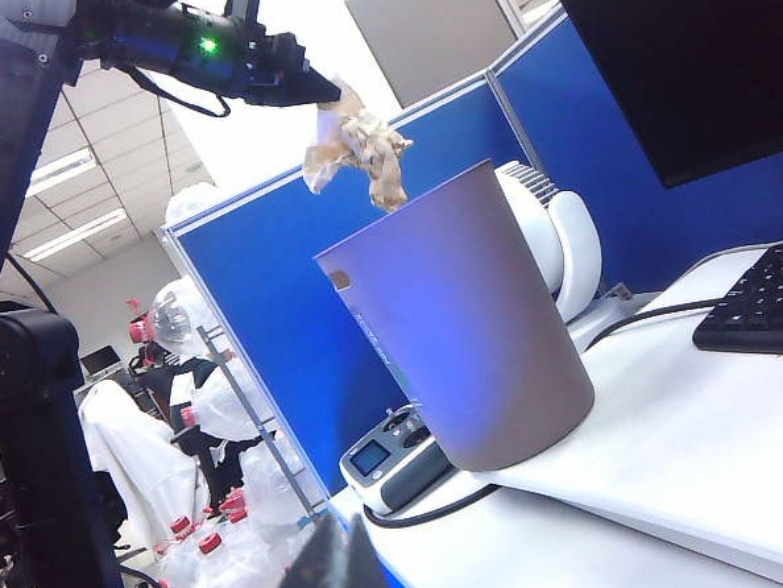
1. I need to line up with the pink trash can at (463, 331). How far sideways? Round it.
For the pink trash can at (463, 331): 6 centimeters to the right.
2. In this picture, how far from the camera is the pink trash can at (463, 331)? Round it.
Close to 52 centimeters.
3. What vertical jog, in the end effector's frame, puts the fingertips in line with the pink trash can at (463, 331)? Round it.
The gripper's vertical error to the pink trash can at (463, 331), expressed in its own frame, is 22 centimeters down.
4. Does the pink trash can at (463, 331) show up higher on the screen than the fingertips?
Yes.
